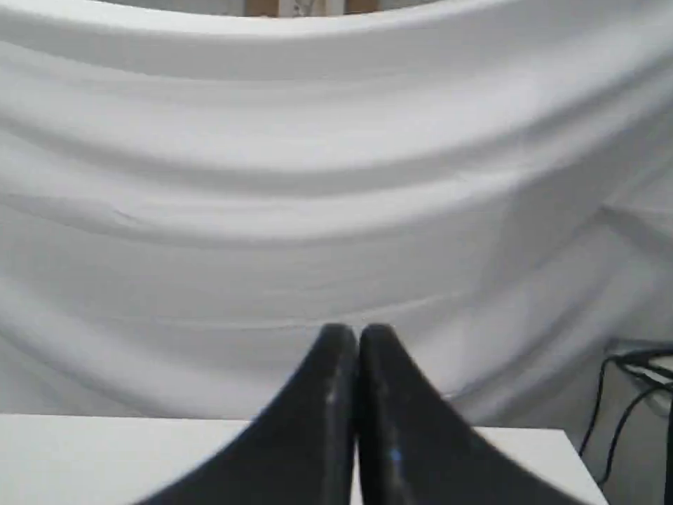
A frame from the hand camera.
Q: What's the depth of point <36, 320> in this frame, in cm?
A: That's 113.0 centimetres.
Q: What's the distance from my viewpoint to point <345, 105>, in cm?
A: 102.0 centimetres.
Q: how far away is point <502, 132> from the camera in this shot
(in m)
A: Roughly 1.013 metres.
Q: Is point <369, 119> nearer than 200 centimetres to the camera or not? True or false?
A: True.
